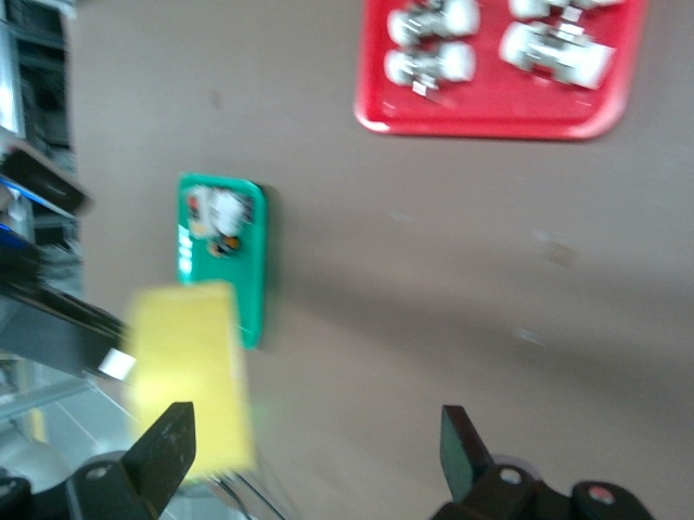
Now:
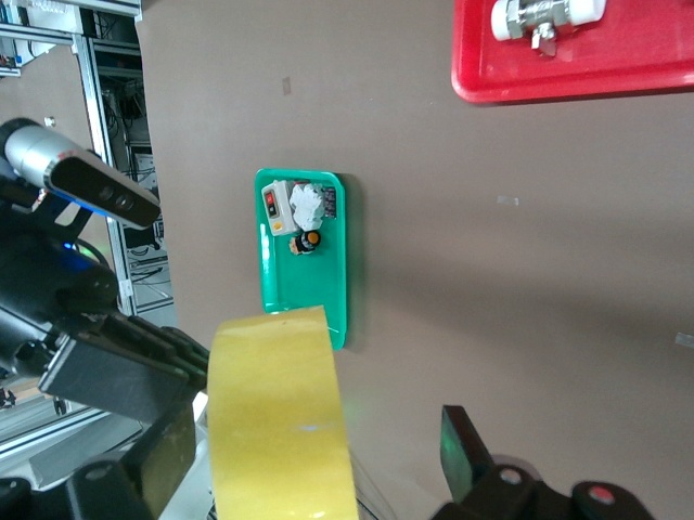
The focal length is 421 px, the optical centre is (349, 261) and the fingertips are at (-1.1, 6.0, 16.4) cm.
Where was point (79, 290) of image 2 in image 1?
[12, 264]
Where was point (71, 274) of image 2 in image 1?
[6, 249]
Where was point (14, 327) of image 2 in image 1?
out of view
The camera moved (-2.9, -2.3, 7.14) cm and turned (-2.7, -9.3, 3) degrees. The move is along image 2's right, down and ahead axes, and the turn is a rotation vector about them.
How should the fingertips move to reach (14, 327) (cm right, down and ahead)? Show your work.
In image 1: out of view, so can't triangulate
Depth: about 22.5 cm
Right of the camera: about -18.1 cm
Down from the camera: about 3.6 cm
Offset = (right, down, depth) - fingertips = (-18.1, 3.6, 22.5) - (-1.1, 6.0, 16.4) = (-17.0, -2.4, 6.1) cm
Between the fingers? no
